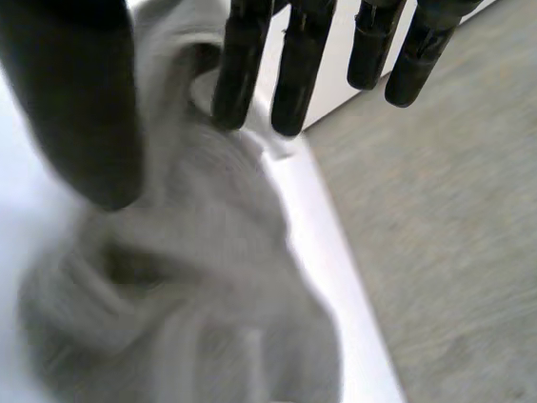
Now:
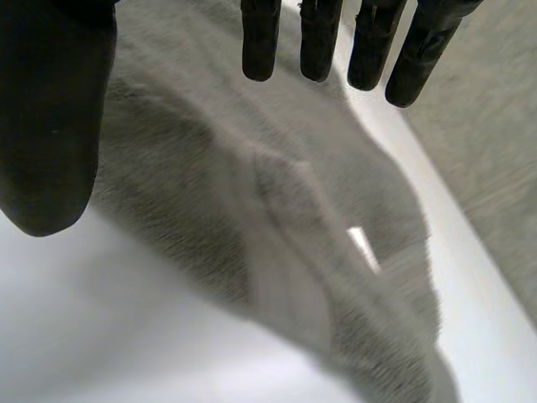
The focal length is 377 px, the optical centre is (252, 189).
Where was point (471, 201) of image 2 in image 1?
[398, 348]
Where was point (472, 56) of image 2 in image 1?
[414, 211]
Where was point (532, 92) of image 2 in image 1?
[459, 257]
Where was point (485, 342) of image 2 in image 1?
out of view
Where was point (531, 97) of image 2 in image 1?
[458, 261]
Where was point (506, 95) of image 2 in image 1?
[437, 253]
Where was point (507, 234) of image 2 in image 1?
[425, 389]
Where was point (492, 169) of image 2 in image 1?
[419, 320]
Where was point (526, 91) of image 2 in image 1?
[454, 254]
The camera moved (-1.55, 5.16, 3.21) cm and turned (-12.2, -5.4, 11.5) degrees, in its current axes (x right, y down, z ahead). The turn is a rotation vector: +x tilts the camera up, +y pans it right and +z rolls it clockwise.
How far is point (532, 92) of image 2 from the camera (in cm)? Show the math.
In image 1: (459, 257)
Lens distortion: small
Corrected for the turn = (459, 257) rotated by (12.2, 5.4, -11.5) degrees = (509, 130)
Parallax in y = 130 - 92 = 38 px
Pixels from centre = 130 - 189 = -59 px
Depth = (focal length * move down - pixels from centre * move ahead) / parallax = (377 * 5.16 - (-59) * 3.21) / 38 = (1945.32 - (-189.39)) / 38 = 2134.71 / 38 = 56.2 cm
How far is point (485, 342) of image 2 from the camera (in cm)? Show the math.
In image 1: out of view, so can't triangulate
Depth by eye ~ 37.8 cm
